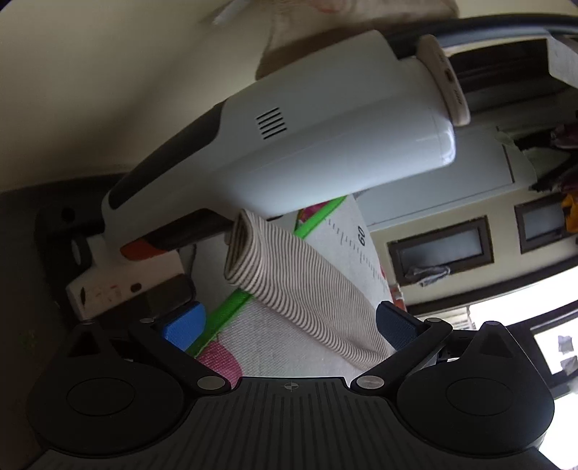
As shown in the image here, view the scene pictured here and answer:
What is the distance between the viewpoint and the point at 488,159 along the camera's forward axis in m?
1.763

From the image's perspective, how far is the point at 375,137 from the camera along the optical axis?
184mm

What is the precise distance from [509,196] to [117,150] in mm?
2634

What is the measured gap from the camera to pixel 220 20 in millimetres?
216

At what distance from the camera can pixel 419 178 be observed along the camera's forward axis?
82.18 inches

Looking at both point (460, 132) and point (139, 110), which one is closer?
point (139, 110)

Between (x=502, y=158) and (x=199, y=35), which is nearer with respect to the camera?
(x=199, y=35)

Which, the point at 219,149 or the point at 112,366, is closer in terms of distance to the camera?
the point at 112,366

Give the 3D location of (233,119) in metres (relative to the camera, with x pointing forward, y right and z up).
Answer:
(0.219, -0.049, 0.106)

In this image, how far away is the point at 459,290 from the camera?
2.150m

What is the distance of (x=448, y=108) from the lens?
152 mm

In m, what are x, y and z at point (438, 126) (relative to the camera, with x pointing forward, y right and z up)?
(0.160, 0.106, 0.080)

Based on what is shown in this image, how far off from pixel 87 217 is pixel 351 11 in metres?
0.522

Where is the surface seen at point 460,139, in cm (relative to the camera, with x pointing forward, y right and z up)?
(183.4, 143.7, 83.6)

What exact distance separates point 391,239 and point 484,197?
3.155 feet

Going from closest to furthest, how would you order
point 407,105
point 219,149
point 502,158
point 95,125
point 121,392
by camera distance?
1. point 121,392
2. point 407,105
3. point 219,149
4. point 95,125
5. point 502,158

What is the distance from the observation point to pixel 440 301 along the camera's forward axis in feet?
7.322

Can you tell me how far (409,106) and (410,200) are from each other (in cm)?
224.7

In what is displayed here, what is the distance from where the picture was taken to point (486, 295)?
1.964m

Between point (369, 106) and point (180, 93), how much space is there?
30.8cm

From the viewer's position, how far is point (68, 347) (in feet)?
0.209

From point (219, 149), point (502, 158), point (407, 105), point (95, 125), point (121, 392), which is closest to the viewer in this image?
point (121, 392)

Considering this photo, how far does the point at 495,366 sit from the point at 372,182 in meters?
0.186
